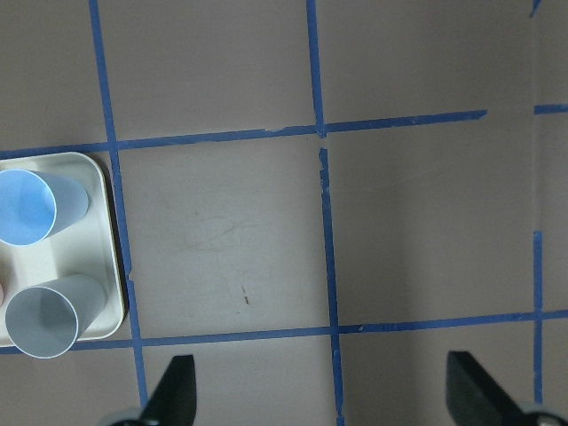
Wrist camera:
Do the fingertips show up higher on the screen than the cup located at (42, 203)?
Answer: no
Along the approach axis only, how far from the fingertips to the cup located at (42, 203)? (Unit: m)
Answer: 0.321
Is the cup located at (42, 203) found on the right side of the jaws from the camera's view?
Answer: no
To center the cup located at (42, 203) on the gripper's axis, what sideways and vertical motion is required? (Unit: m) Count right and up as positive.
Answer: (-0.299, 0.034)
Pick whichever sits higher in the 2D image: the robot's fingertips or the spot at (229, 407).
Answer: the robot's fingertips
